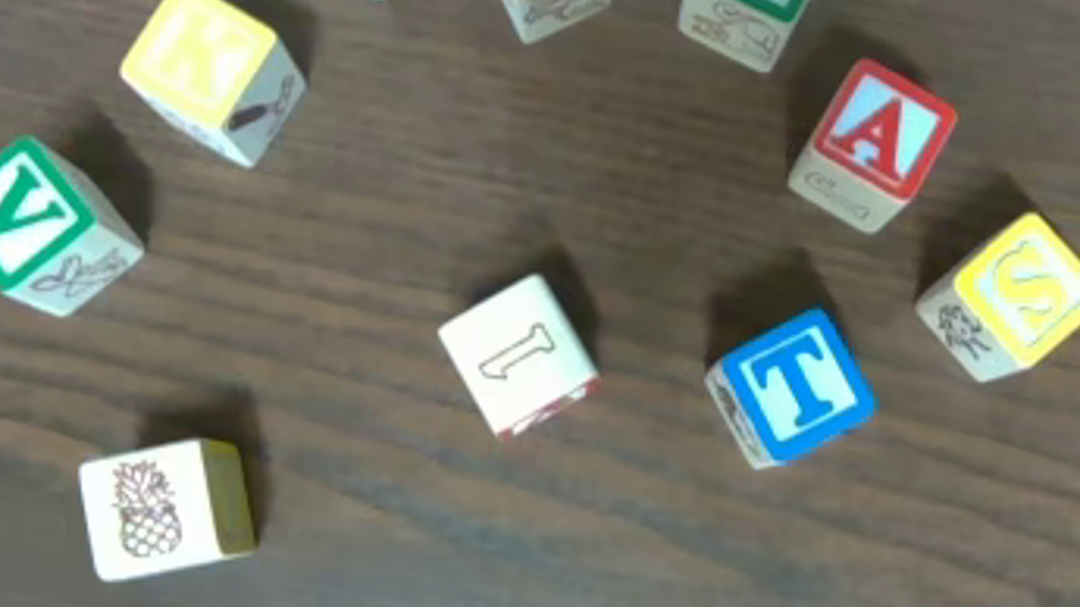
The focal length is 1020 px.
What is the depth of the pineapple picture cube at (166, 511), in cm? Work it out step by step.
Physical span ≈ 3.0 cm
Opposite edges: (153, 449), (179, 568)
Apparent span = √((179 - 153)² + (568 - 449)²) = 122 px
Distance = focal length × physical span / apparent span = 1020 × 3.0 / 122 = 25.1 cm
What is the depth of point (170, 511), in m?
0.247
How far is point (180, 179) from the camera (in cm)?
28.4
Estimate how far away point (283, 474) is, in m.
0.279
